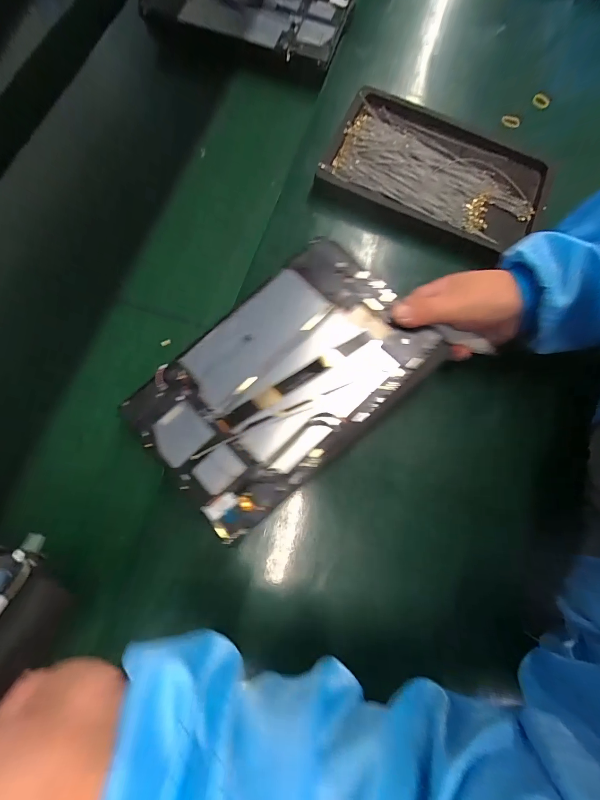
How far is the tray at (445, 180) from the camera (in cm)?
38.4
